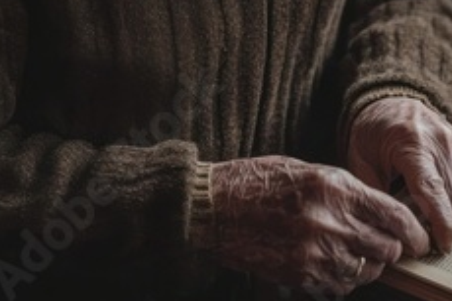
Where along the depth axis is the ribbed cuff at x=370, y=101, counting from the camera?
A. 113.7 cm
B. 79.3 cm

A.

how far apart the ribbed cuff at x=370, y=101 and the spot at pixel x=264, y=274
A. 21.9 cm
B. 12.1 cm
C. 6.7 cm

A.

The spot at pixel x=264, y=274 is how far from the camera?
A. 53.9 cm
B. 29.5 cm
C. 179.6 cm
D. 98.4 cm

D.

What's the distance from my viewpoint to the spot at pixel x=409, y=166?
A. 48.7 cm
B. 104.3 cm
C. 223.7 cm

B.

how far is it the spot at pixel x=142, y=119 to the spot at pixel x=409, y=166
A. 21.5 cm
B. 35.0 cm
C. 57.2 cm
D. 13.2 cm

A.

